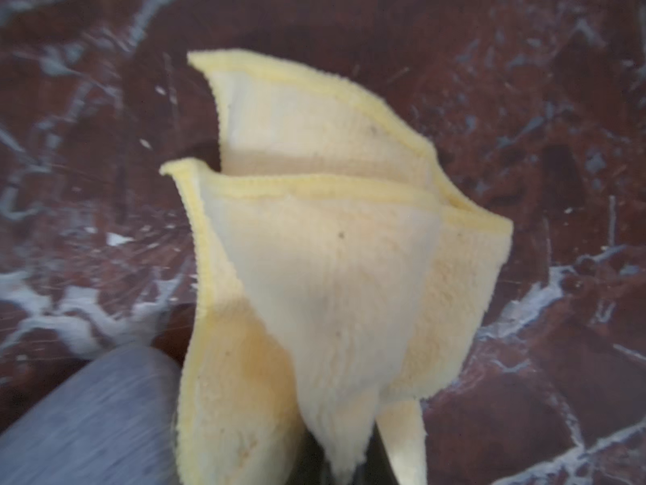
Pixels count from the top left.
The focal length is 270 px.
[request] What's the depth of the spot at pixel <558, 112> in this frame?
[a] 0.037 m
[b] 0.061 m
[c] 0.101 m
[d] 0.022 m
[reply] [c] 0.101 m
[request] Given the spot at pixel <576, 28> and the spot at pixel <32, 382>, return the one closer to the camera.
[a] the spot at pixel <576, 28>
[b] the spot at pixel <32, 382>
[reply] [a] the spot at pixel <576, 28>
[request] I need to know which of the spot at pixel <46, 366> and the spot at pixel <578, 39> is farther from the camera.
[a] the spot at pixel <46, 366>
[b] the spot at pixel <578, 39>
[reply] [a] the spot at pixel <46, 366>
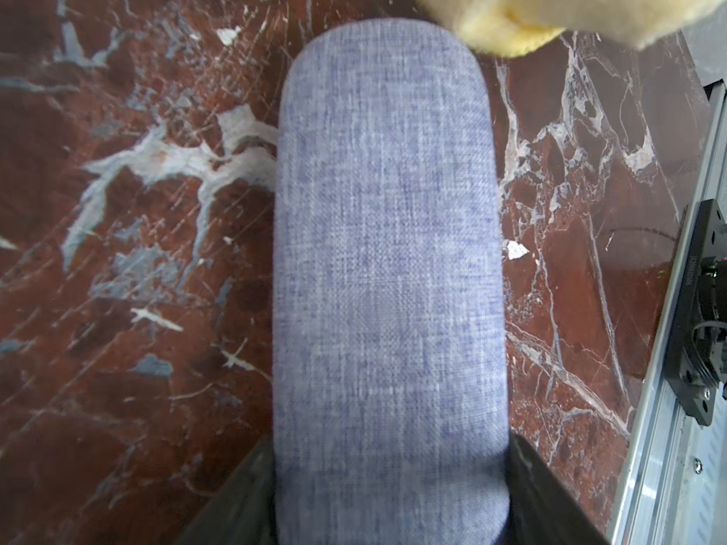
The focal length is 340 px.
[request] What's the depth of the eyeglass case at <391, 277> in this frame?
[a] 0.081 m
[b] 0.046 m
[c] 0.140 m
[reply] [a] 0.081 m
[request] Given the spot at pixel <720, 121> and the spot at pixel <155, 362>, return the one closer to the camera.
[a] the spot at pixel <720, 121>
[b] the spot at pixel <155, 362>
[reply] [b] the spot at pixel <155, 362>
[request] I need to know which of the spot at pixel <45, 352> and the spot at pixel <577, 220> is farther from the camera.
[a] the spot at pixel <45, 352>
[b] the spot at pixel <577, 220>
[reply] [b] the spot at pixel <577, 220>
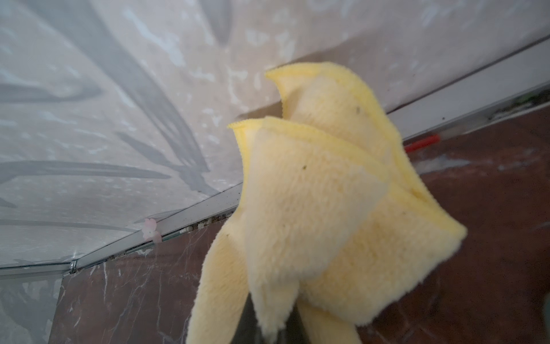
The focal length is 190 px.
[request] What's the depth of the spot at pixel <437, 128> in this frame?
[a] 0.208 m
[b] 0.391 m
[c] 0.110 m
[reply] [c] 0.110 m
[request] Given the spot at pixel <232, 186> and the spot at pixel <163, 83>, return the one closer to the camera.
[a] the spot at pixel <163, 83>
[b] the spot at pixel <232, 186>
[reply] [a] the spot at pixel <163, 83>
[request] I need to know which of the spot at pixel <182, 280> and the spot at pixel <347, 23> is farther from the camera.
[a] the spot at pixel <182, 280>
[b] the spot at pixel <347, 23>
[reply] [a] the spot at pixel <182, 280>
